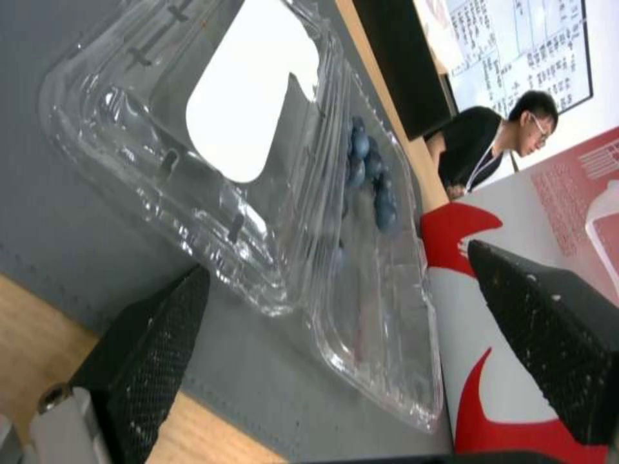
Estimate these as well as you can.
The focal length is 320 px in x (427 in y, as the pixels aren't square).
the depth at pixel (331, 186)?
0.23 meters
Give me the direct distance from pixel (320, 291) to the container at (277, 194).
0.05 meters
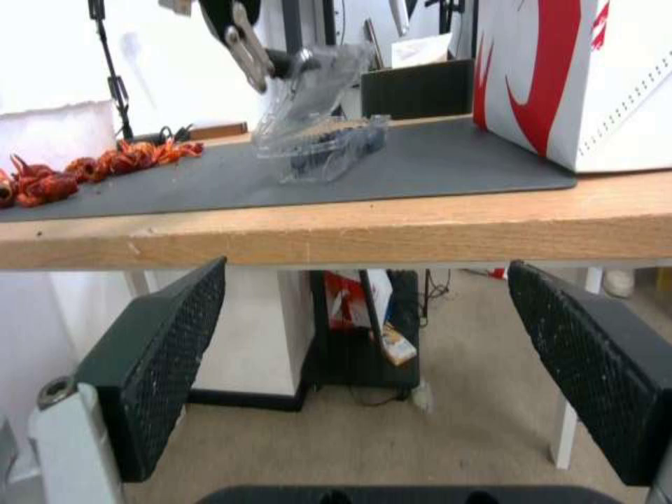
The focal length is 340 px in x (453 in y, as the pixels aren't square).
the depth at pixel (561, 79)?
0.27 meters
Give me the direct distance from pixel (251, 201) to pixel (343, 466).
0.86 meters
